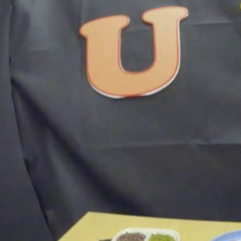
<question>Find the real distance, not the image one, between point x=112, y=98 and point x=196, y=180.
(1) 0.369 meters
(2) 1.037 meters
(3) 1.739 meters
(4) 0.619 meters</question>
<answer>(1)</answer>
<question>How far is point x=113, y=68 from where the picture was taken?
(1) 0.424 meters
(2) 0.783 meters</question>
<answer>(2)</answer>
<question>Please report the distance between the lens and point x=112, y=98.
(1) 0.787 meters
(2) 0.193 meters
(3) 0.390 meters</question>
<answer>(1)</answer>
<question>1.6 meters: is point x=190, y=167 farther than that from the camera?
(1) No
(2) Yes</question>
<answer>(1)</answer>
<question>distance camera point x=131, y=194
(1) 0.362 meters
(2) 0.783 meters
(3) 1.695 meters</question>
<answer>(2)</answer>
<question>How much distance separates the camera from point x=196, y=180?
(1) 0.404 meters
(2) 0.712 meters</question>
<answer>(2)</answer>
<question>Estimate the true distance between point x=113, y=68 and point x=75, y=75.
(1) 0.122 meters
(2) 0.244 meters</question>
<answer>(1)</answer>
<question>Depth to point x=211, y=89, please.
(1) 0.691 meters
(2) 3.012 meters
(3) 1.443 meters
(4) 0.331 meters</question>
<answer>(1)</answer>
